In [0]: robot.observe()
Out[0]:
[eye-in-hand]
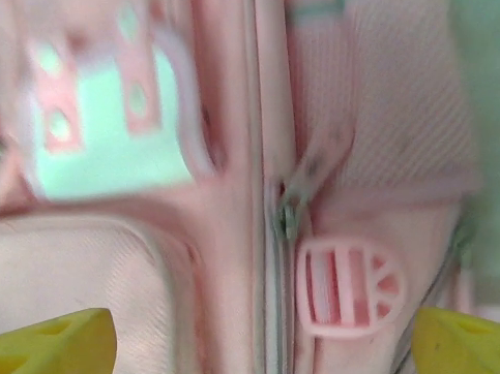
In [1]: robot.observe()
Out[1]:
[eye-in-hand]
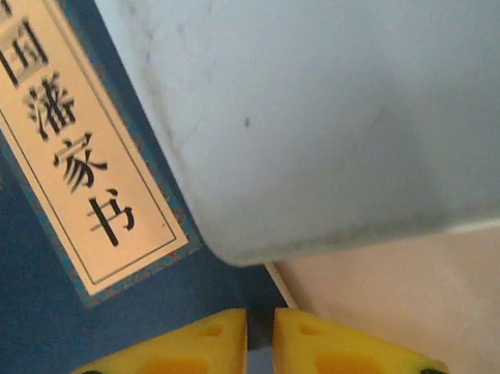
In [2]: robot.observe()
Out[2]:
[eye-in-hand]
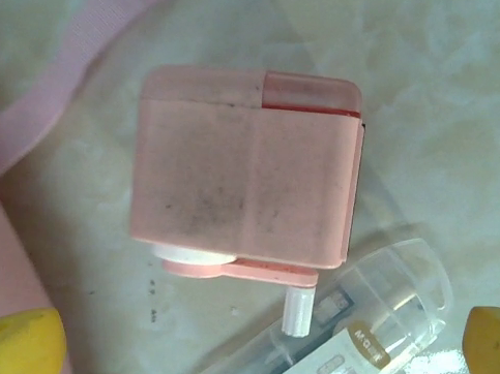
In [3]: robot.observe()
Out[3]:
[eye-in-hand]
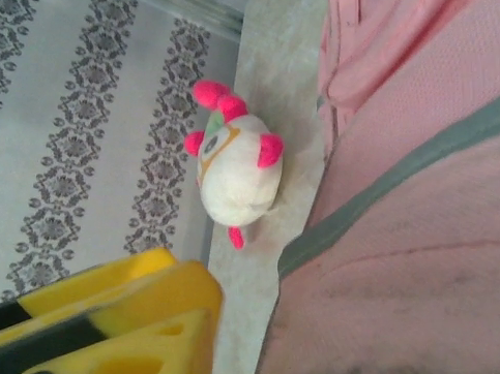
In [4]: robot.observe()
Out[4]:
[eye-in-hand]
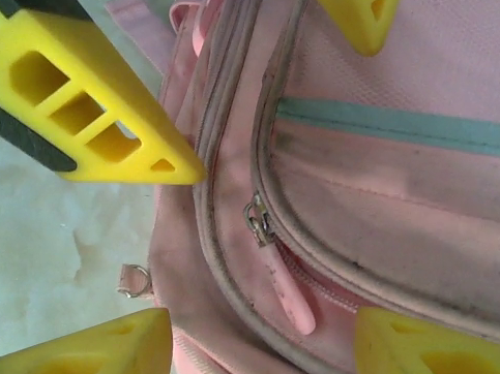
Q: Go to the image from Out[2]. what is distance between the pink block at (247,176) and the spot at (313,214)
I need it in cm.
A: The distance from the pink block at (247,176) to the spot at (313,214) is 2.4 cm.
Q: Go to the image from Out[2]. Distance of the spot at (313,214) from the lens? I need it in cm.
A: The spot at (313,214) lies at roughly 12.8 cm from the camera.
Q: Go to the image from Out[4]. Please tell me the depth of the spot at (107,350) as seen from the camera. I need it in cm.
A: Relative to the camera, the spot at (107,350) sits at a depth of 7.2 cm.
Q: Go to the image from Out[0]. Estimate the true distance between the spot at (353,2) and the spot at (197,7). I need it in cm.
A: Taking depth into account, the spot at (353,2) and the spot at (197,7) are 6.3 cm apart.
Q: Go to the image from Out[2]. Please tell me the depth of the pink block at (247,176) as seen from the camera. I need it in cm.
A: The distance between the lens and the pink block at (247,176) is 13.1 cm.
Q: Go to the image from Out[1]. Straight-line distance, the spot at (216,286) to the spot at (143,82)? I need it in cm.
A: The direct distance between the spot at (216,286) and the spot at (143,82) works out to 4.9 cm.
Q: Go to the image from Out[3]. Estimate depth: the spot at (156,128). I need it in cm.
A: Measured from the camera, the spot at (156,128) is 65.0 cm away.
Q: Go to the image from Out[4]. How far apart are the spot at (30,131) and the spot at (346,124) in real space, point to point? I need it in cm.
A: The spot at (30,131) and the spot at (346,124) are 9.0 cm apart.
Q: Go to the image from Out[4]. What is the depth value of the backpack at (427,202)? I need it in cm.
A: The backpack at (427,202) has a depth from the camera of 11.7 cm.
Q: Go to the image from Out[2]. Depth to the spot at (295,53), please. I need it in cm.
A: The camera depth at the spot at (295,53) is 18.1 cm.
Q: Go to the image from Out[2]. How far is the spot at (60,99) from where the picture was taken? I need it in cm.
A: The spot at (60,99) has a depth from the camera of 20.2 cm.
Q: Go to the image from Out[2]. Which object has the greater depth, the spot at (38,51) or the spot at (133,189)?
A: Of the spot at (38,51) and the spot at (133,189), the one sitting further away is the spot at (38,51).
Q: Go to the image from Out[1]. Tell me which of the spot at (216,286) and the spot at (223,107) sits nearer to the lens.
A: Comparing how far the spot at (216,286) and the spot at (223,107) are from the camera, the nearer is the spot at (223,107).
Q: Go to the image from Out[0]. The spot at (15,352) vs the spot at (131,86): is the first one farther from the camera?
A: no
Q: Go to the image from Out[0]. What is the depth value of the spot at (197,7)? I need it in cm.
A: The distance between the lens and the spot at (197,7) is 16.2 cm.
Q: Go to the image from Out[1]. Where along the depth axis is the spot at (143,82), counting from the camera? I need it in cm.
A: The spot at (143,82) sits 6.7 cm from the camera.
